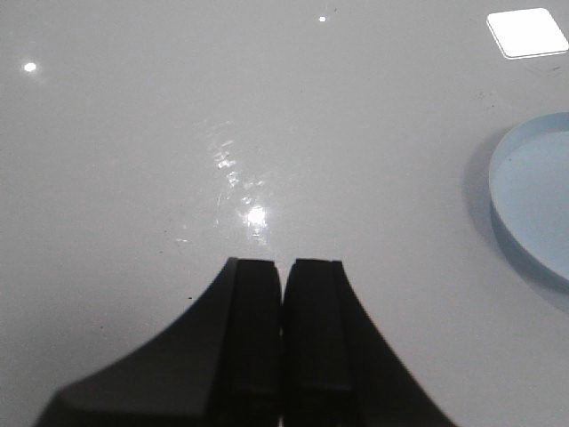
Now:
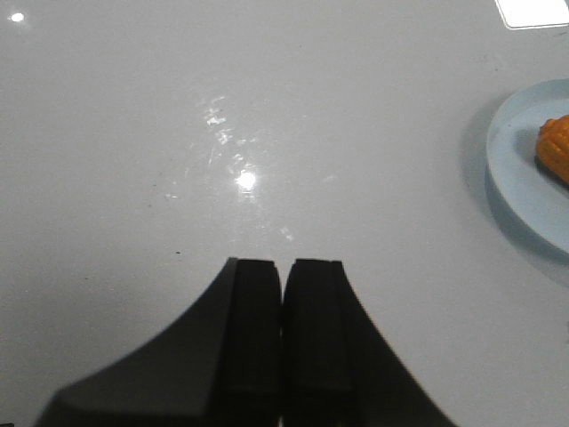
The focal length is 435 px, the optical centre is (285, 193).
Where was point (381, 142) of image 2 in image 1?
[385, 181]
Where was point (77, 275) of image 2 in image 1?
[92, 324]
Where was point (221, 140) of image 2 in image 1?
[229, 184]
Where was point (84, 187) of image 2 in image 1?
[98, 235]
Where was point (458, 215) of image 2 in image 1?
[465, 251]
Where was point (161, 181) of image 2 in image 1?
[172, 226]
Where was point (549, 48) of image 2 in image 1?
[544, 83]
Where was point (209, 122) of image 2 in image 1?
[217, 167]
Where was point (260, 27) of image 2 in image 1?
[263, 73]
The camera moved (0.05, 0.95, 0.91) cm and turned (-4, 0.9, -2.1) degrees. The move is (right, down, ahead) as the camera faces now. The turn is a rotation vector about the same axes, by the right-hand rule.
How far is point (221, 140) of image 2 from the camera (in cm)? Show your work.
Match in image 1: (229, 184)
Lens distortion: small
With the camera's turn undone = (229, 184) rotated by (4, -0.9, 2.1) degrees = (223, 151)
Parallax in y = 151 - 140 = 11 px
Pixels from centre = 151 - 193 = -42 px
Depth = (focal length * move down - pixels from centre * move ahead) / parallax = (435 * 0.95 - (-42) * 0.91) / 11 = (413.25 - (-38.22)) / 11 = 451.47 / 11 = 41.0 cm
